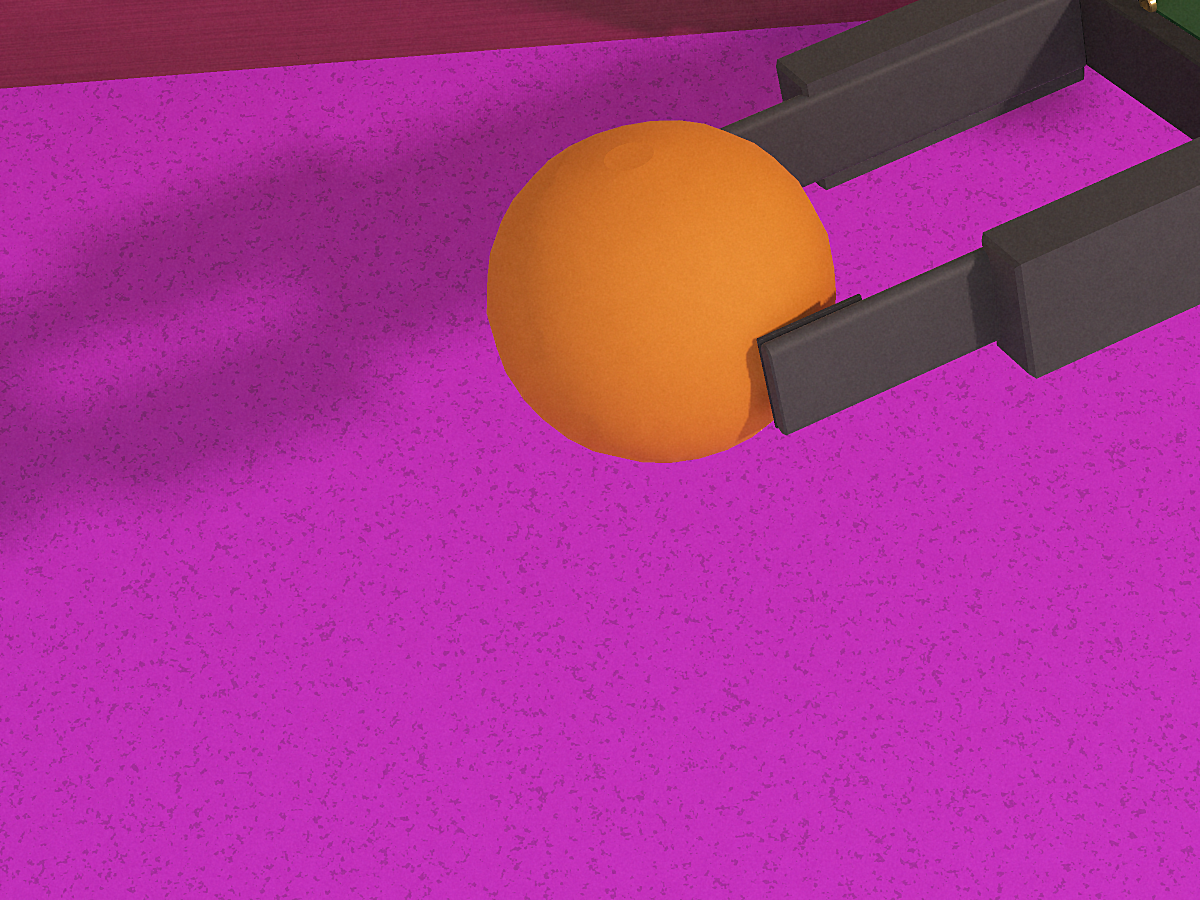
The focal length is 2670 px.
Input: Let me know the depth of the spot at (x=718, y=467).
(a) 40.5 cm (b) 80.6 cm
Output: (b)
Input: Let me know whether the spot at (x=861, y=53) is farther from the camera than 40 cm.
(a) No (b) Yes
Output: (b)
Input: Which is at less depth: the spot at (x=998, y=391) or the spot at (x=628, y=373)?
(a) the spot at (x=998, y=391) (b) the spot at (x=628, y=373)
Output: (b)
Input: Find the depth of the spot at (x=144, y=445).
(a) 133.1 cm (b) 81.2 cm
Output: (b)
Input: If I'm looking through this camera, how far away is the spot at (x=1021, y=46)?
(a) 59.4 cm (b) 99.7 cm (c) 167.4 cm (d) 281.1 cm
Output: (a)
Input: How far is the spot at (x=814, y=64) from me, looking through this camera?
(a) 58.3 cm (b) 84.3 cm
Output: (a)
